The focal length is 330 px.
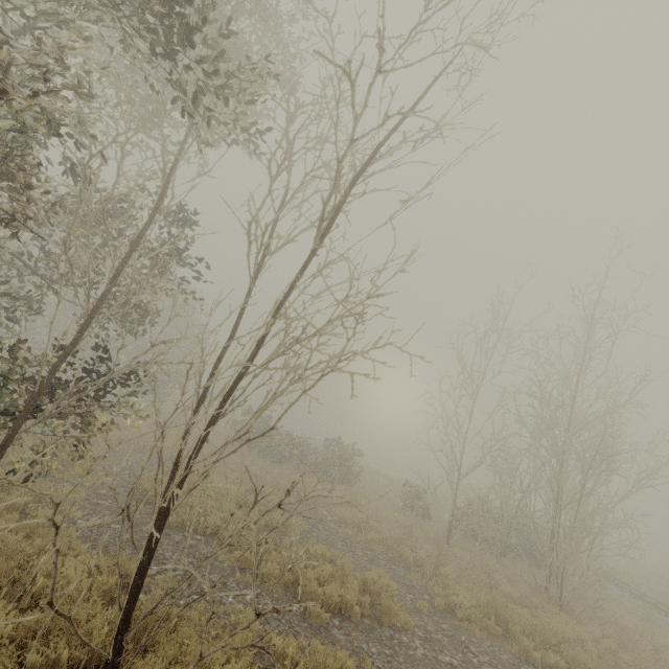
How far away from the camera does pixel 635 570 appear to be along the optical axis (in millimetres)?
25688

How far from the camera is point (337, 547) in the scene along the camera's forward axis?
41.9 ft

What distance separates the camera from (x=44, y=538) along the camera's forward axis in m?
6.57

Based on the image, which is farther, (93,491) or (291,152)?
(93,491)

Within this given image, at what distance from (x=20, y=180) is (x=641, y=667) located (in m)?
18.2

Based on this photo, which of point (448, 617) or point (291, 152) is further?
point (448, 617)

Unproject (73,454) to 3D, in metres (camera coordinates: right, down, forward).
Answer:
(-5.43, 2.49, 6.97)

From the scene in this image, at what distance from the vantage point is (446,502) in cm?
2830

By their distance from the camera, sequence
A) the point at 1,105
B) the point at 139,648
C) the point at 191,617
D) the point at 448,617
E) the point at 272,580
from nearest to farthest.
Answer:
the point at 1,105 < the point at 139,648 < the point at 191,617 < the point at 272,580 < the point at 448,617

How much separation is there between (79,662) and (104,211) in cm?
739

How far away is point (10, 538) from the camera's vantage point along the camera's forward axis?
5.74m

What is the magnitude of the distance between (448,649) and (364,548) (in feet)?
19.2

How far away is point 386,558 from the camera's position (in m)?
13.4

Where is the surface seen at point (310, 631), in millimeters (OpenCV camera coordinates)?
(-497, 6282, 7066)

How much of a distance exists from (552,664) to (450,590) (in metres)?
3.62

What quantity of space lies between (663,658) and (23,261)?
72.8ft

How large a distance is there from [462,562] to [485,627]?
577cm

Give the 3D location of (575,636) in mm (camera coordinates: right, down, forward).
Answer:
(7434, 9304, 10320)

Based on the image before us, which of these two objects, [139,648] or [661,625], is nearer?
[139,648]

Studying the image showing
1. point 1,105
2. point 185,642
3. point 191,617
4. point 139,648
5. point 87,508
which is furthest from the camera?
point 87,508

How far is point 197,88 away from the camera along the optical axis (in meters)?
4.95

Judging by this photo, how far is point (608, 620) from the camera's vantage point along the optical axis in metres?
13.3
